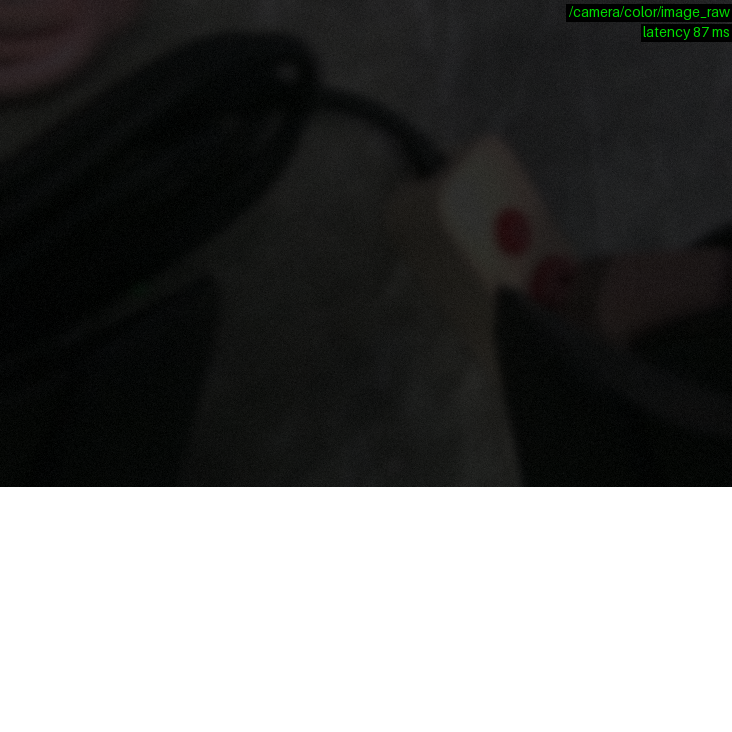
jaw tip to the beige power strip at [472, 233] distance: 0.050 m
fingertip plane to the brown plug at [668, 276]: 0.009 m
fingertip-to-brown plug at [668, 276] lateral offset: 0.087 m right
